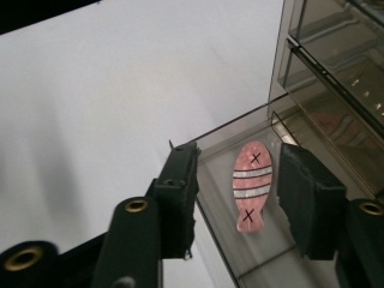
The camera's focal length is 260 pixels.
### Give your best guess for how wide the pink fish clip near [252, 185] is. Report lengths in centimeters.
2.2 centimeters

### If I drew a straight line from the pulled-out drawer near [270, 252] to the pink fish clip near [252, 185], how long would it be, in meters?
0.038 meters

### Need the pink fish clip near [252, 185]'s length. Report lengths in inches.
2.3 inches

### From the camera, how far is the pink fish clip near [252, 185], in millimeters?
155 millimeters

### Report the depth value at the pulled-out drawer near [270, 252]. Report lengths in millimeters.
144 millimeters

